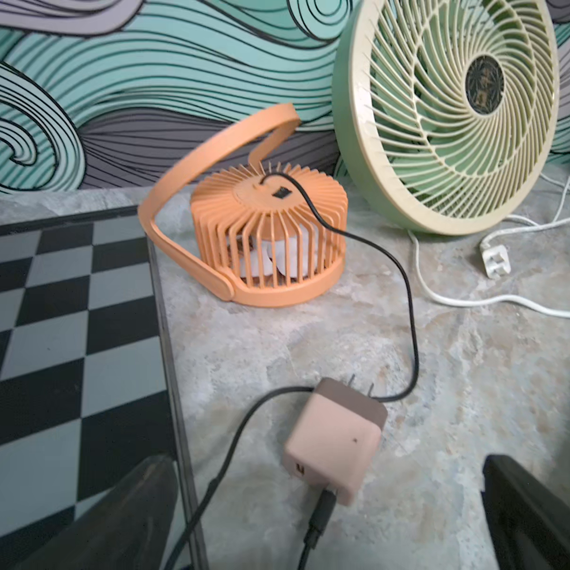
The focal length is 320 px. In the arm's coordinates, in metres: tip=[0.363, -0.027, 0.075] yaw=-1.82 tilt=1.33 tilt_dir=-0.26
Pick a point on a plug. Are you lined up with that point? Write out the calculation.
Plug: at (335, 438)
Spot straight below the gripper: (323, 534)
Gap right in the picture ≈ 0.005 m
Gap up in the picture ≈ 0.033 m
Picture right, in the arm's axes = (cos(yaw), sin(yaw)) = (cos(-1.82), sin(-1.82)) = (-0.247, -0.969)
Picture up, in the arm's axes = (-sin(yaw), cos(yaw)) = (0.969, -0.247)
Move = gap right × picture right + gap up × picture up = 0.005 × (-0.247, -0.969) + 0.033 × (0.969, -0.247) = (0.031, -0.013) m
Goal = tip + move = (0.363, -0.027) + (0.031, -0.013) = (0.394, -0.040) m
Length of the move = √(0.031² + (-0.013)²) = 0.034 m
Lined up (within 0.02 m)? 0.034 ≥ 0.02, so no
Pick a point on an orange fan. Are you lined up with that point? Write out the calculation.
Orange fan: at (271, 258)
Spot straight below the gripper: (323, 534)
Gap right in the picture ≈ -0.038 m
Gap up in the picture ≈ 0.143 m
Picture right, in the arm's axes = (cos(yaw), sin(yaw)) = (cos(-1.82), sin(-1.82)) = (-0.247, -0.969)
Picture up, in the arm's axes = (-sin(yaw), cos(yaw)) = (0.969, -0.247)
Move = gap right × picture right + gap up × picture up = -0.038 × (-0.247, -0.969) + 0.143 × (0.969, -0.247) = (0.148, 0.002) m
Goal = tip + move = (0.363, -0.027) + (0.148, 0.002) = (0.511, -0.025) m
Length of the move = √(0.148² + 0.002²) = 0.148 m
Lined up (within 0.02 m)? 0.148 ≥ 0.02, so no
